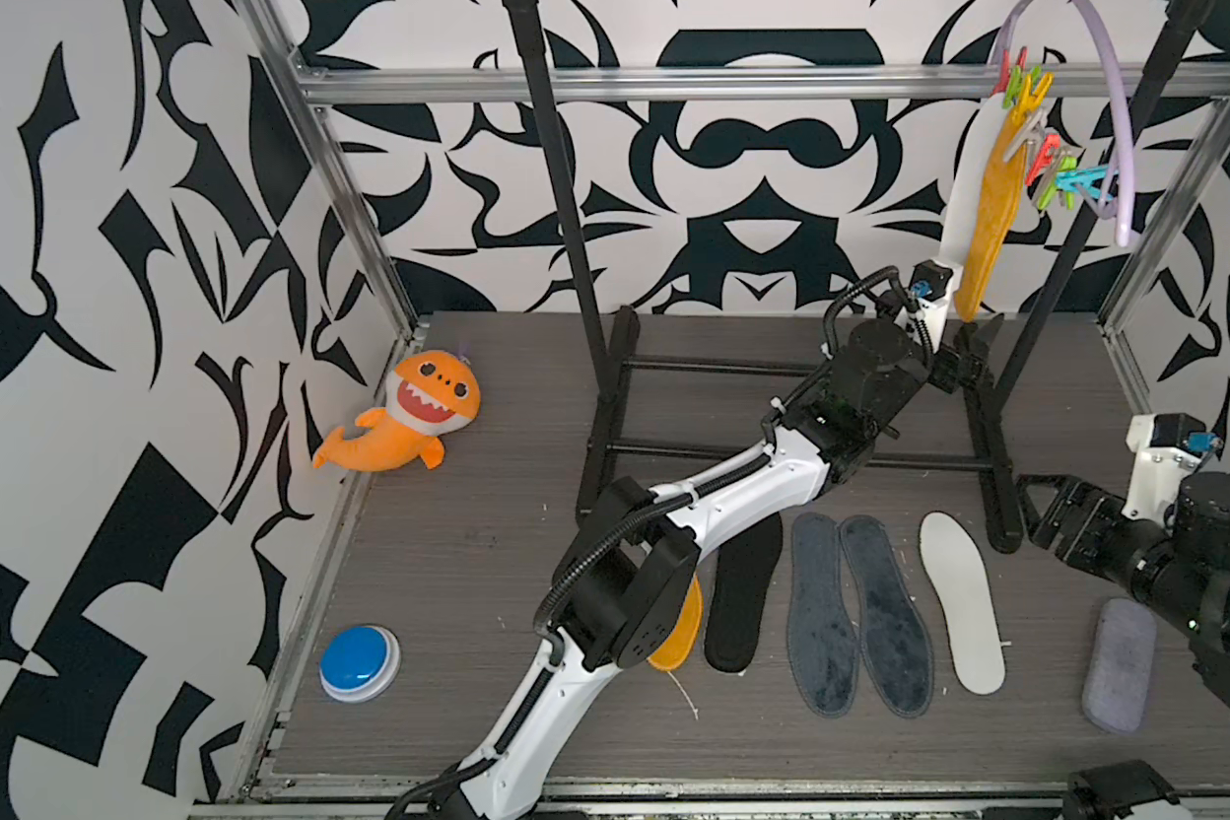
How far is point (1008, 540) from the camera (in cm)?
96.3
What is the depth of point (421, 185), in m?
1.079
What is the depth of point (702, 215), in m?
1.115
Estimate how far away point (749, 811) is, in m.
0.787
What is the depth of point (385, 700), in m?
0.852
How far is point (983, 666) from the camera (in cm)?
87.3
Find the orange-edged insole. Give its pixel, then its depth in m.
(954, 559), 0.960 m
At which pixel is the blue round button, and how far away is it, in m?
(363, 659), 0.863 m
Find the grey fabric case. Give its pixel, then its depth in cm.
(1121, 673), 83.7 cm
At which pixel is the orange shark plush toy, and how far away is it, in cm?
(428, 393), 102.5 cm
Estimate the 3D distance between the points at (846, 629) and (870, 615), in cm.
3.6
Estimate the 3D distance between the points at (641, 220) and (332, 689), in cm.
73.8
